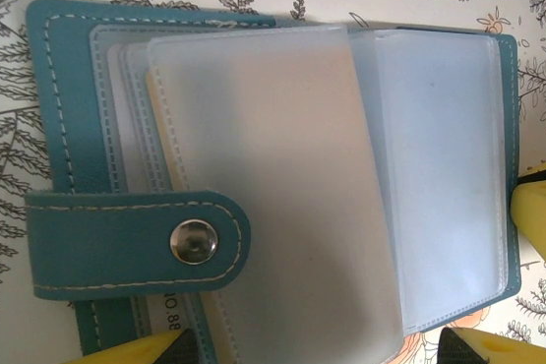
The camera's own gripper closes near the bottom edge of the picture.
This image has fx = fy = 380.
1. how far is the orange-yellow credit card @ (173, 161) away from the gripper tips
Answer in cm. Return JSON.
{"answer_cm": 5.6}
